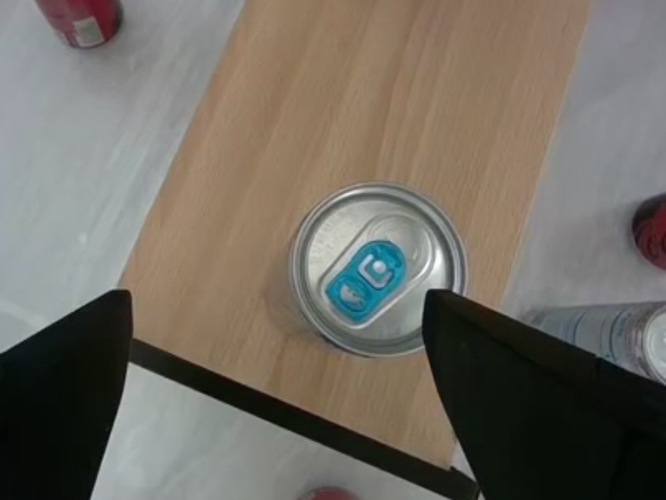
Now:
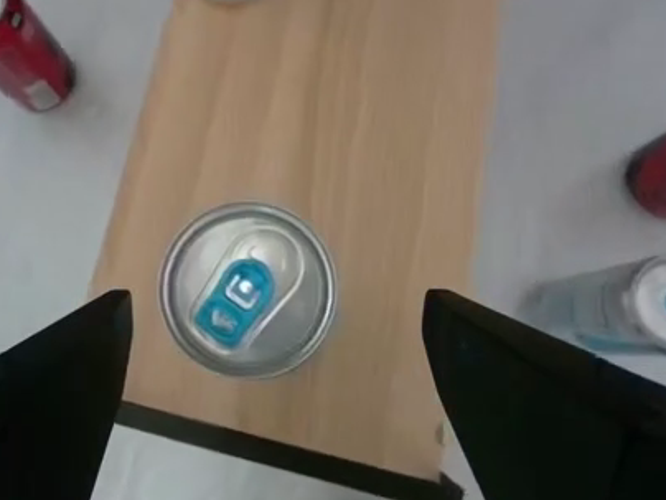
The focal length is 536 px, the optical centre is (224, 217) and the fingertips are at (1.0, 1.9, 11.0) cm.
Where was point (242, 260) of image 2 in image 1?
[378, 241]
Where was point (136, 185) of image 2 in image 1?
[200, 143]
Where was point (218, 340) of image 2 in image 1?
[344, 313]
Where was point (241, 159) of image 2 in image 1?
[310, 137]
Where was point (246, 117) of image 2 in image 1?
[320, 98]
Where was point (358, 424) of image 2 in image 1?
[384, 408]
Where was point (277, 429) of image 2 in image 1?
[305, 402]
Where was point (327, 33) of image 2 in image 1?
[411, 30]
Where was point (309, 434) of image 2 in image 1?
[334, 407]
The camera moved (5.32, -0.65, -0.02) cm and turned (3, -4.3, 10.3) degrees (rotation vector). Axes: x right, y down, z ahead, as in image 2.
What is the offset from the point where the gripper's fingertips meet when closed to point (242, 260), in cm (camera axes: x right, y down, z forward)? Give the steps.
Same point in image 1: (378, 241)
Lens distortion: small
Without the rotation = (378, 241) rotated by (-3, 4.3, -10.3) degrees = (427, 238)
Parallax in x = 427 - 242 = 185 px
Pixels from centre = 427 - 224 = 203 px
Depth = (focal length * move right - pixels from centre * move ahead) / parallax = (536 * 5.32 - 203 * (-0.02)) / 185 = (2851.52 - (-4.06)) / 185 = 2855.58 / 185 = 15.4 cm
Right of the camera = (x - centre x) * depth / focal length = (242 - 224) * 15.4 / 536 = 0.5 cm
Down from the camera = (y - centre y) * depth / focal length = (260 - 217) * 15.4 / 536 = 1.2 cm
Offset = (right, down, depth) - fingertips = (0.5, 1.2, 15.4) - (1.0, 1.9, 11.0) = (-0.5, -0.7, 4.4) cm
Between the fingers? no
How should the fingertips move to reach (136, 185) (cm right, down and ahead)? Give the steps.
Same point in image 1: (200, 143)
Lens distortion: small
Without the rotation = (200, 143) rotated by (-3, 4.3, -10.3) degrees = (230, 173)
Parallax in x = 230 - 136 = 94 px
Pixels from centre = 230 - 224 = 6 px
Depth = (focal length * move right - pixels from centre * move ahead) / parallax = (536 * 5.32 - 6 * (-0.02)) / 94 = (2851.52 - (-0.12)) / 94 = 2851.64 / 94 = 30.3 cm
Right of the camera = (x - centre x) * depth / focal length = (136 - 224) * 30.3 / 536 = -5.0 cm
Down from the camera = (y - centre y) * depth / focal length = (185 - 217) * 30.3 / 536 = -1.8 cm
Offset = (right, down, depth) - fingertips = (-5.0, -1.8, 30.3) - (1.0, 1.9, 11.0) = (-6.0, -3.7, 19.3) cm
Between the fingers? no
